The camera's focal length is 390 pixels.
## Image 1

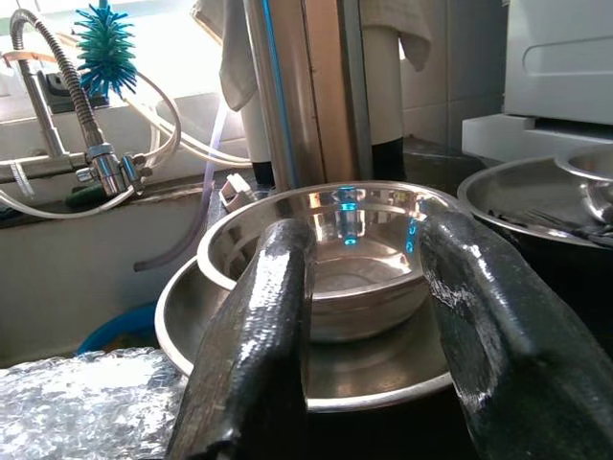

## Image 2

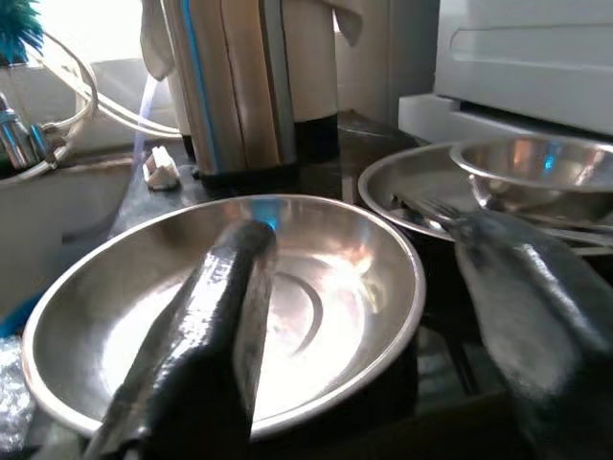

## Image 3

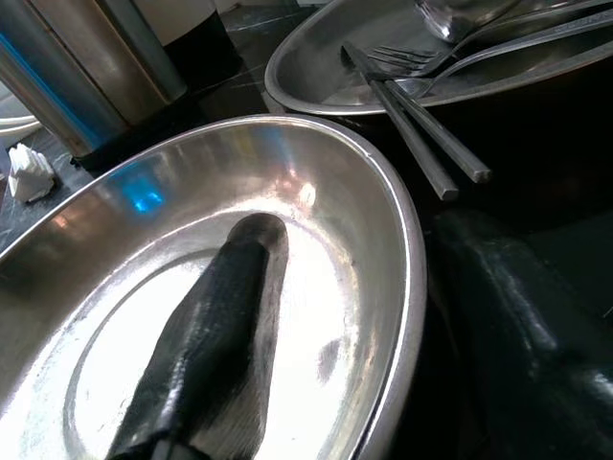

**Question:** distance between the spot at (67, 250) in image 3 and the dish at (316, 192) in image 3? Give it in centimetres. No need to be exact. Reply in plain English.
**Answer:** Measured point to point, the spot at (67, 250) in image 3 and the dish at (316, 192) in image 3 are 12 centimeters apart.

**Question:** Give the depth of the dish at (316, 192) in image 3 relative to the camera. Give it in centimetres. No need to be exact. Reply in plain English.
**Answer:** Relative to the camera, the dish at (316, 192) in image 3 sits at a depth of 15 centimeters.

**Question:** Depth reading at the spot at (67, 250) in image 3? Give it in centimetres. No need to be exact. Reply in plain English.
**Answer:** The picture puts the spot at (67, 250) in image 3 at a depth of 18 centimeters.

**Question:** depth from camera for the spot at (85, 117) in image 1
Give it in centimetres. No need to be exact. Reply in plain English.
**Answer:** The spot at (85, 117) in image 1 is at a depth of 38 centimeters.

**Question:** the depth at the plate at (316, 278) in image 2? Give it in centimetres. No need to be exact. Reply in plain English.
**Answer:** Along the camera's viewing axis, the plate at (316, 278) in image 2 is 22 centimeters out.

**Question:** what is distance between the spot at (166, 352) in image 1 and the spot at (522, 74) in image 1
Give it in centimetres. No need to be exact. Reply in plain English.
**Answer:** A straight line from the spot at (166, 352) in image 1 to the spot at (522, 74) in image 1 would be 46 centimeters long.

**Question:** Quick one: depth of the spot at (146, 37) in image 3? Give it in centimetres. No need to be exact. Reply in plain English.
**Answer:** Measured from the camera, the spot at (146, 37) in image 3 is 26 centimeters away.

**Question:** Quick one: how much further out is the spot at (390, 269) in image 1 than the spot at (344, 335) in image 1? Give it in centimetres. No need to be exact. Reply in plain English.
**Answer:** The spot at (390, 269) in image 1 sits deeper in the scene than the spot at (344, 335) in image 1, by 5 centimeters.

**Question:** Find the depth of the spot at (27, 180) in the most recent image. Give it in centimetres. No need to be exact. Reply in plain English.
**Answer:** The spot at (27, 180) in the most recent image lies at roughly 29 centimeters from the camera.

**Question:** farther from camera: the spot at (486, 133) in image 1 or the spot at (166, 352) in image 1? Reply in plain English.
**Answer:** Of the spot at (486, 133) in image 1 and the spot at (166, 352) in image 1, the more distant from the viewpoint is the spot at (486, 133) in image 1.

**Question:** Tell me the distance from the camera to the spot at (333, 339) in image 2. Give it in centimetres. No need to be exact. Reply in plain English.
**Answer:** The camera sees the spot at (333, 339) in image 2 at a depth of 18 centimeters.

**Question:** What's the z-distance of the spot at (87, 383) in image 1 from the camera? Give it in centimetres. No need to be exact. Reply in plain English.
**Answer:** The z-distance from the camera to the spot at (87, 383) in image 1 is 17 centimeters.

